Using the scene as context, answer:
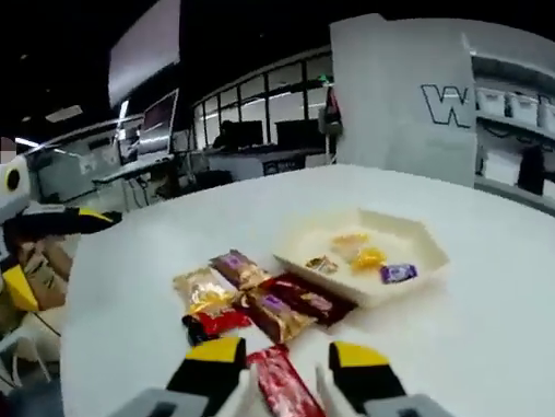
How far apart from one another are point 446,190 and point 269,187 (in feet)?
2.032

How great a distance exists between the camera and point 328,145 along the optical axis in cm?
265.8

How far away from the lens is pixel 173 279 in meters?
0.241

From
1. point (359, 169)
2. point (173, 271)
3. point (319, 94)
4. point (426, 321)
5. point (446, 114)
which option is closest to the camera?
point (426, 321)

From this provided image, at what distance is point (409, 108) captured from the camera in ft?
6.841

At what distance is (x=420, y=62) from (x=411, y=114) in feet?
2.192

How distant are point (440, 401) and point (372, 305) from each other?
0.355 ft

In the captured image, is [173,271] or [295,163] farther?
[295,163]

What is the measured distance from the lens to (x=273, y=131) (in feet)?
13.639

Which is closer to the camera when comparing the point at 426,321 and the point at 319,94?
the point at 426,321

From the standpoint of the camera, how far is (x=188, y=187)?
4.311 metres

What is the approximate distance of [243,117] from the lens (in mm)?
4627

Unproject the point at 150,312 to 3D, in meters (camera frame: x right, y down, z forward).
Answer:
(-0.136, 0.105, 0.195)

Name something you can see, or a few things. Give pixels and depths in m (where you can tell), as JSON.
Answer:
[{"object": "cream tray", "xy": [421, 273]}, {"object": "white bench", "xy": [514, 322]}, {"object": "red packet", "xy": [290, 398], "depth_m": 0.103}]

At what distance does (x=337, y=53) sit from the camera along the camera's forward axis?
228.4 centimetres

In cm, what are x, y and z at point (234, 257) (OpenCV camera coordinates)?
(-5.2, 5.8, 26.6)

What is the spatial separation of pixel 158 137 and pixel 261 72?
12.352 ft

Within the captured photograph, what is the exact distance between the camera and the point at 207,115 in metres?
5.303
